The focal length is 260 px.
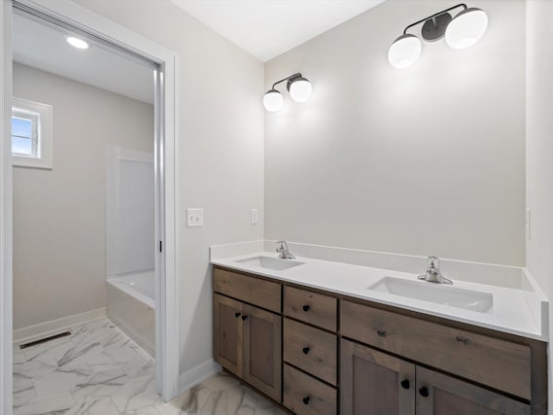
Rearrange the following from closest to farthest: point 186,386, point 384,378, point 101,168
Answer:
point 384,378
point 186,386
point 101,168

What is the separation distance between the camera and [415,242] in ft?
5.11

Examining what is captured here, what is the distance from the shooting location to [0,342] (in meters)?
1.04

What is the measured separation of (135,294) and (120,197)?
1.22m

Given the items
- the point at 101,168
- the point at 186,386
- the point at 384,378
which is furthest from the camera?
the point at 101,168

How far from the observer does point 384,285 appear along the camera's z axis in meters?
1.49

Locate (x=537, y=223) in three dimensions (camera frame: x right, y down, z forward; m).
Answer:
(0.94, 0.06, 0.99)

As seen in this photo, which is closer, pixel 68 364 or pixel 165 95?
pixel 165 95

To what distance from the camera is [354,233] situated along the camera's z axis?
1790mm

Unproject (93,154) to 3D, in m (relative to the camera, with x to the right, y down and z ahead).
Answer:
(-1.95, -0.57, 2.72)

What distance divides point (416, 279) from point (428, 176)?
1.89 ft

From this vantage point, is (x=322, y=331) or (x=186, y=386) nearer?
(x=322, y=331)

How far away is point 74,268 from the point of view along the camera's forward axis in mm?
2573

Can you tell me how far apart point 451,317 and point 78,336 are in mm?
2932

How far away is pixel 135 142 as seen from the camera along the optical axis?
10.1 ft

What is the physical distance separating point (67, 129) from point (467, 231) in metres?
3.40

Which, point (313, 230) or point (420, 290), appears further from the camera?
point (313, 230)

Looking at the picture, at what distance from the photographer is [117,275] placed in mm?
2878

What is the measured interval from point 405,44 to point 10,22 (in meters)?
1.86

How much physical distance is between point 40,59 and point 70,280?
6.71 feet

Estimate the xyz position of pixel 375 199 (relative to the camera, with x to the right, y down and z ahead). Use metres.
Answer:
(0.63, -0.05, 1.71)

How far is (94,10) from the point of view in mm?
1299

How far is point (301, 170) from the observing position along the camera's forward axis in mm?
2057
